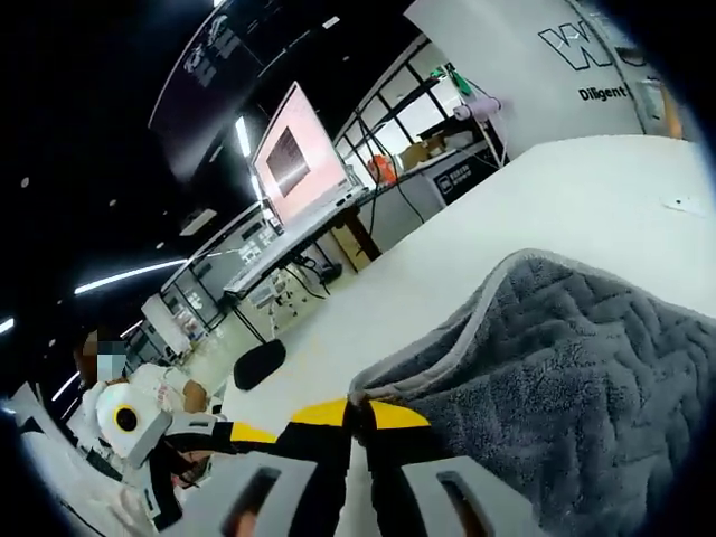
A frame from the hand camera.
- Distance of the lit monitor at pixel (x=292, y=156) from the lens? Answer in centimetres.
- ~46.1 centimetres.
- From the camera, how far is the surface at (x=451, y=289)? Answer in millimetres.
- ~250 millimetres.
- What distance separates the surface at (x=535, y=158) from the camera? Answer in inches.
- ~18.6 inches.
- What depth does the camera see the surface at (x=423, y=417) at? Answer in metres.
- ~0.085 metres.
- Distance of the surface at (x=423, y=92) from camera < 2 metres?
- No.
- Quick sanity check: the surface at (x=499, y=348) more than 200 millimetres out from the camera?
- No.
